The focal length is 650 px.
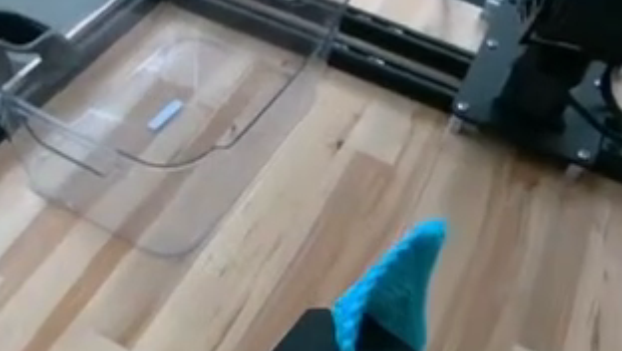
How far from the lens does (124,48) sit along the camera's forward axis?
578mm

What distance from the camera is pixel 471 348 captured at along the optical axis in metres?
0.426

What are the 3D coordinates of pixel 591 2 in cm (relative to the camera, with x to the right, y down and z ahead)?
(19.6, -12.0, 47.0)

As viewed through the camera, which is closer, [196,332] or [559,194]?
[196,332]

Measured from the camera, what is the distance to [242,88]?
56.7cm

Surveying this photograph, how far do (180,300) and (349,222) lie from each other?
0.140 meters

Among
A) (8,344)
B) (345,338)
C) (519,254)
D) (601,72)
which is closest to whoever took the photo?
(345,338)

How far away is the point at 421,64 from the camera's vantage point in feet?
1.982

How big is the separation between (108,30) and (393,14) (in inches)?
10.91

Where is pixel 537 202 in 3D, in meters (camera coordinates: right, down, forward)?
(0.181, 0.023, 0.526)

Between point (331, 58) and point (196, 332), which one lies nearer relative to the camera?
point (196, 332)

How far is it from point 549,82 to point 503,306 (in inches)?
7.50

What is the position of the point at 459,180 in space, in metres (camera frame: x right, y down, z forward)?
(0.120, 0.005, 0.529)

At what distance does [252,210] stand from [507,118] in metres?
0.233

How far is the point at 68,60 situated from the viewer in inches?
21.03

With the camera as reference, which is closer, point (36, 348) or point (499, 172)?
point (36, 348)

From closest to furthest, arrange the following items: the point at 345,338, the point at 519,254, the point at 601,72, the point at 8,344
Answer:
the point at 345,338 < the point at 8,344 < the point at 519,254 < the point at 601,72

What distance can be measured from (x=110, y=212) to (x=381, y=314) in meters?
0.366

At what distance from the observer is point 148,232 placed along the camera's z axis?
449 millimetres

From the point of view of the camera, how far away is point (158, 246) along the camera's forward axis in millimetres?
444

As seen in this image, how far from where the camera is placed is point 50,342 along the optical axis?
384 millimetres

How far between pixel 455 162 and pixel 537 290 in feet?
0.420

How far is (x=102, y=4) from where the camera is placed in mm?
585
